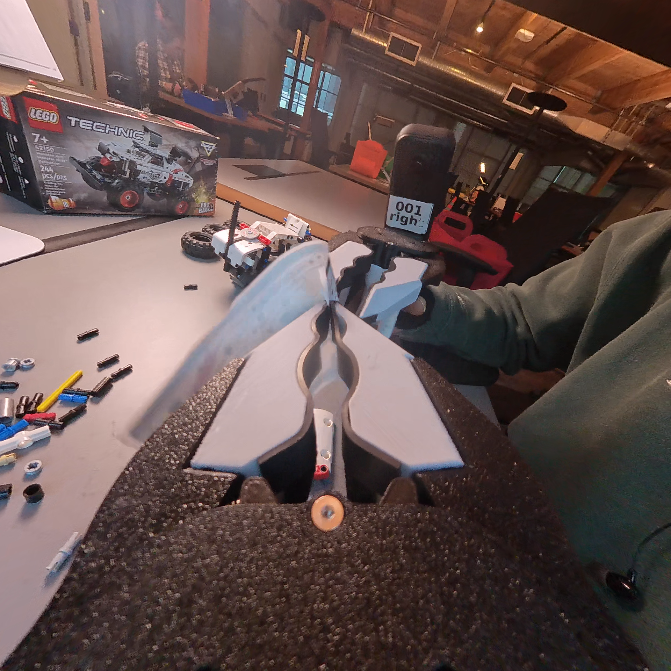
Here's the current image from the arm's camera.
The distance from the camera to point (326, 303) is 130 mm.
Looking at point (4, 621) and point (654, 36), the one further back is point (654, 36).
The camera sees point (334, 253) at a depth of 206 mm.
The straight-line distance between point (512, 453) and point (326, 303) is 89 mm.
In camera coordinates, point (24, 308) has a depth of 258 mm.
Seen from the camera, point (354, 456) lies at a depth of 73 mm.
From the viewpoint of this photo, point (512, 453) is 67 mm away.
